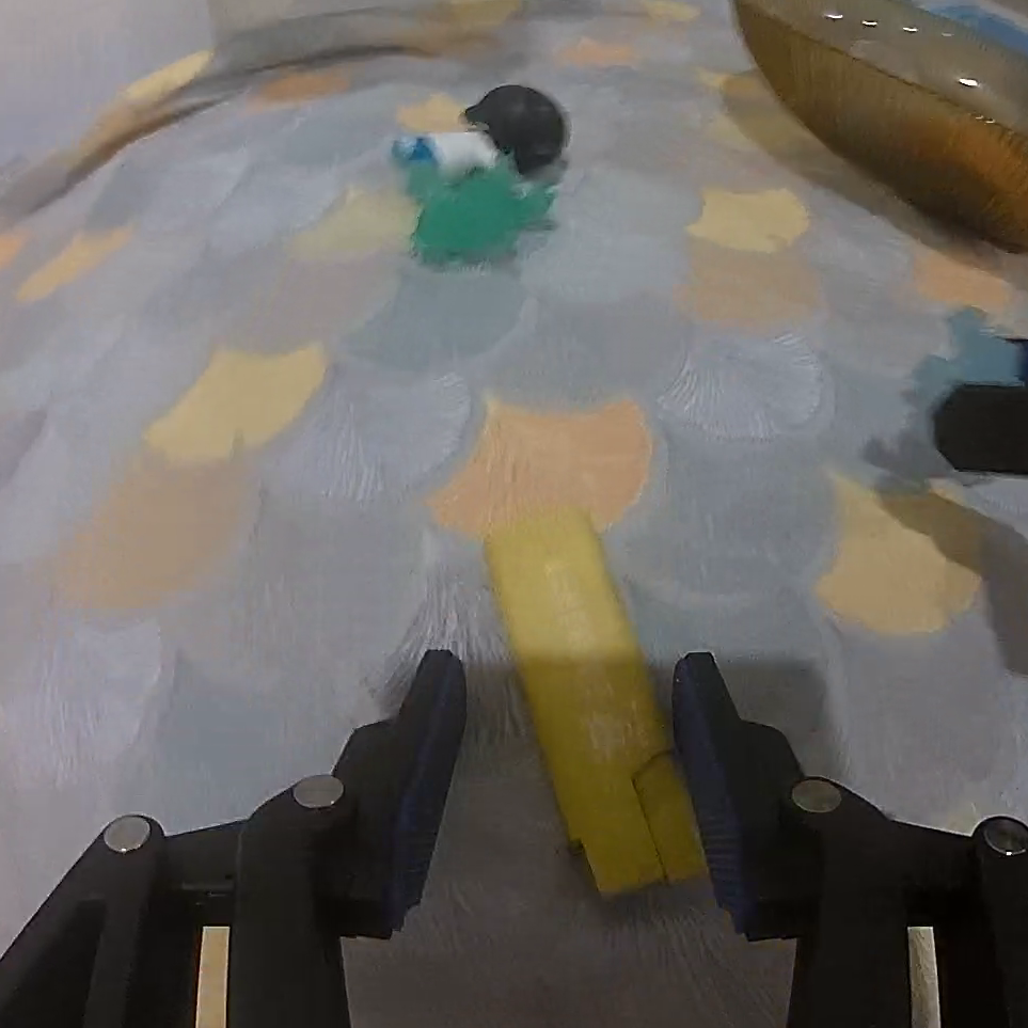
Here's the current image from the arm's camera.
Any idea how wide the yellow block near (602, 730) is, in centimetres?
2.3 centimetres
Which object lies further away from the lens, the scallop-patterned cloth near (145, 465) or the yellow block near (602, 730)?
The scallop-patterned cloth
